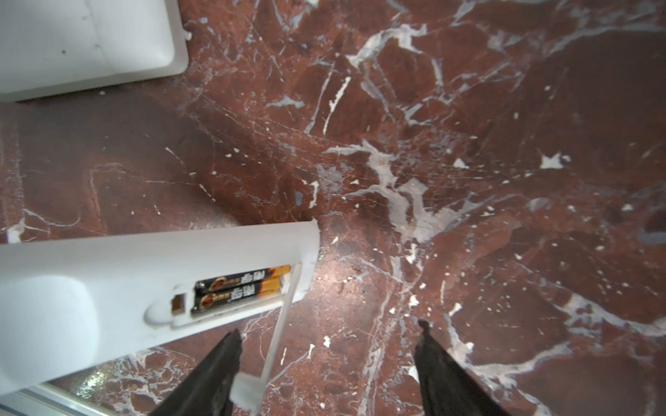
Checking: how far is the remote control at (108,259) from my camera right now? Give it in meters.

0.078 m

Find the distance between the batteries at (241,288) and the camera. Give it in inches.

4.4 in

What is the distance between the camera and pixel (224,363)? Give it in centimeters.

7.9 cm

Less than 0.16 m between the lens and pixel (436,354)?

Yes

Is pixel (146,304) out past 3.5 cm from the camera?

Yes

